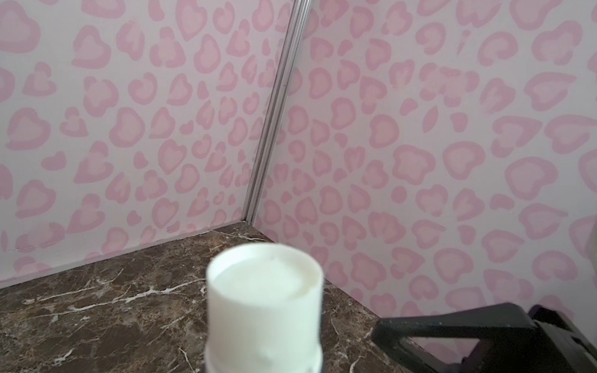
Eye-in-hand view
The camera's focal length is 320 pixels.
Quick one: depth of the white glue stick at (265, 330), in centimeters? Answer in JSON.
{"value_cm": 5.7}
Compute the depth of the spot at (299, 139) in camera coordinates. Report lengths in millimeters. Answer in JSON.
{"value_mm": 877}
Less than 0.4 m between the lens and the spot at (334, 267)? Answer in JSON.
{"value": false}
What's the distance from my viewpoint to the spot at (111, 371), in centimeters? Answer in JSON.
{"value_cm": 40.4}
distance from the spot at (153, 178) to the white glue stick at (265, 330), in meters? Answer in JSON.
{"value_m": 0.681}
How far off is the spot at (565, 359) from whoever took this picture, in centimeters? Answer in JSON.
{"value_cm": 16.2}
